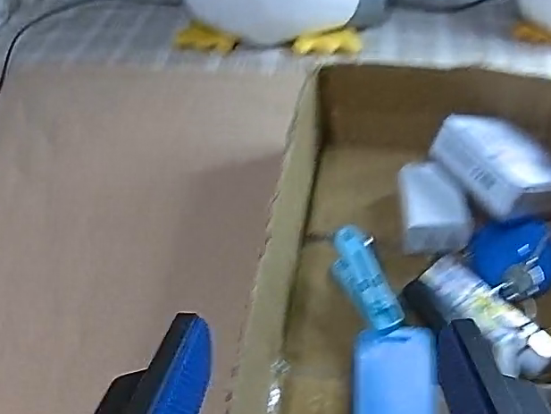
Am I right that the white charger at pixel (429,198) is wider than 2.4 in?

no

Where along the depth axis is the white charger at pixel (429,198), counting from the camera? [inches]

Approximately 11.6 in.

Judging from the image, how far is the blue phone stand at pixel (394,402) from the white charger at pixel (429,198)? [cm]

Estimated: 11.3 cm.

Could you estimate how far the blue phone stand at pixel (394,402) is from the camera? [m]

0.235 m, roughly.

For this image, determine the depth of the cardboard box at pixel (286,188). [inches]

Roughly 10.7 in from the viewpoint.

